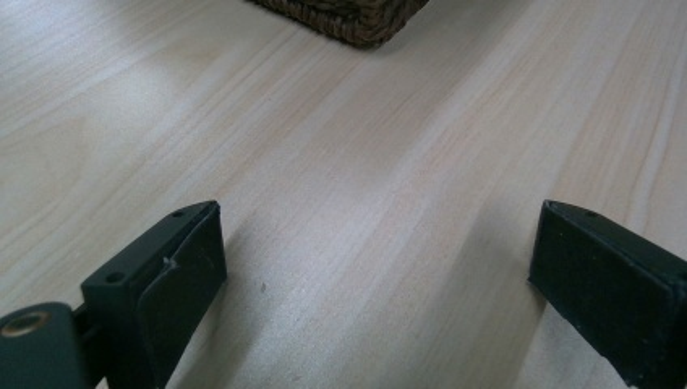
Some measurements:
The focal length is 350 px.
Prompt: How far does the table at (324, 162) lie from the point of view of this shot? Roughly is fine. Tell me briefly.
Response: Estimated at 132 mm.

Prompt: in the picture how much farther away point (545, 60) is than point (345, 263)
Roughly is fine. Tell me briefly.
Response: 51 mm, approximately.

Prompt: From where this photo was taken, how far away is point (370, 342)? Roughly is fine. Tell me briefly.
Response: Around 102 mm.

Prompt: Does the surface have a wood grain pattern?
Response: Yes, a pale wood grain

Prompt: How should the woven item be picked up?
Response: Grip its rim gently

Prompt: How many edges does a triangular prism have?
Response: Nine edges

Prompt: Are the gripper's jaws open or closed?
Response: Open

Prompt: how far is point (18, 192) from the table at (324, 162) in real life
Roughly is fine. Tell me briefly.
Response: That's roughly 107 mm.

